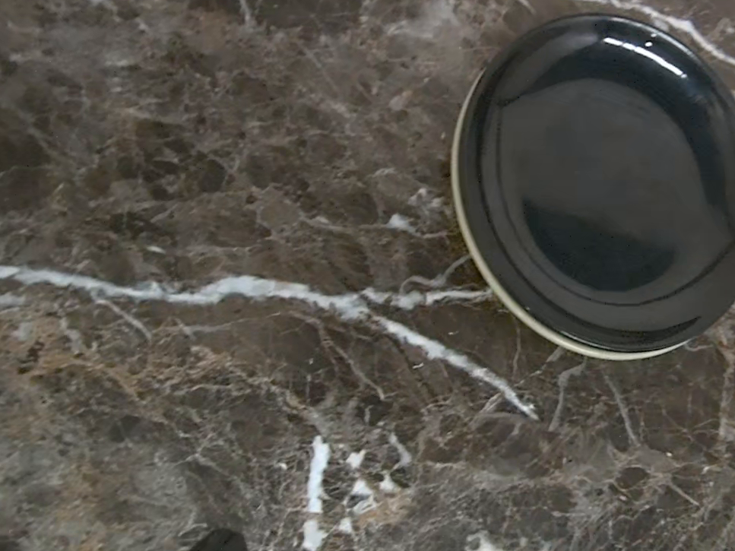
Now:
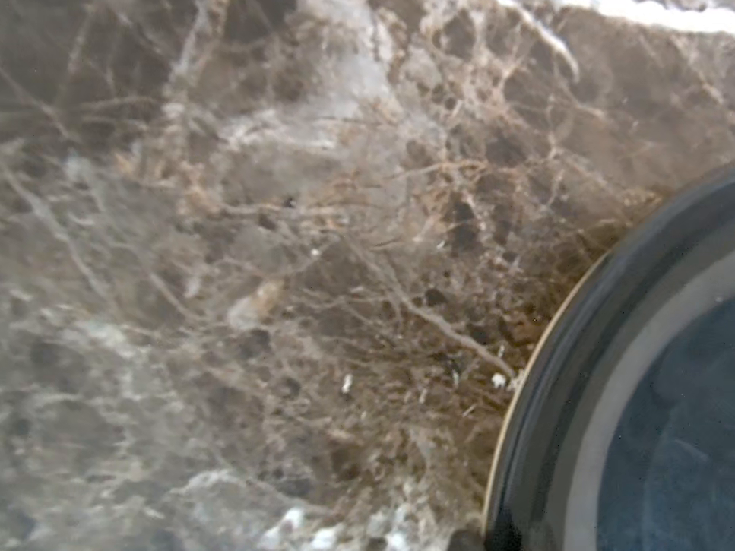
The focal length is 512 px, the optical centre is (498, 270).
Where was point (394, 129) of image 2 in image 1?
[457, 32]
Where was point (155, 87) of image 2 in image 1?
[356, 9]
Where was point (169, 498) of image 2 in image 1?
[367, 178]
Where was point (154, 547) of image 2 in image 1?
[360, 199]
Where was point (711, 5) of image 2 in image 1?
out of view
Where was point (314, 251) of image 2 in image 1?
[425, 79]
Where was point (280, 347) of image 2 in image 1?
[413, 117]
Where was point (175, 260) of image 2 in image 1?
[366, 78]
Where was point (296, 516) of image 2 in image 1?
[423, 191]
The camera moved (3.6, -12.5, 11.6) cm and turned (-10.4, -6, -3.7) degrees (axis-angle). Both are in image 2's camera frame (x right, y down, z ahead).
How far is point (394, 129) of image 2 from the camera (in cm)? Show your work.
Same point in image 1: (457, 32)
Lens distortion: small, but non-square pixels can throw off triangulation
Depth ≈ 11.2 cm
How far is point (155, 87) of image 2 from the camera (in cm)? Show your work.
Same point in image 1: (356, 9)
Lens distortion: small, but non-square pixels can throw off triangulation
Depth ≈ 10.4 cm
